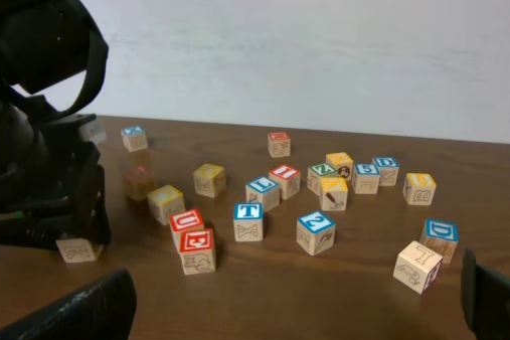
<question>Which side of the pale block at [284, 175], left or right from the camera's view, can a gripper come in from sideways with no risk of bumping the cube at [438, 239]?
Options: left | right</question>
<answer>left</answer>
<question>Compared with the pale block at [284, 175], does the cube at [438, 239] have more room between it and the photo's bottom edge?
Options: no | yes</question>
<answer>no</answer>
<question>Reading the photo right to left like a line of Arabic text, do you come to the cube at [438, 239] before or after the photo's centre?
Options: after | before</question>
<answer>before</answer>
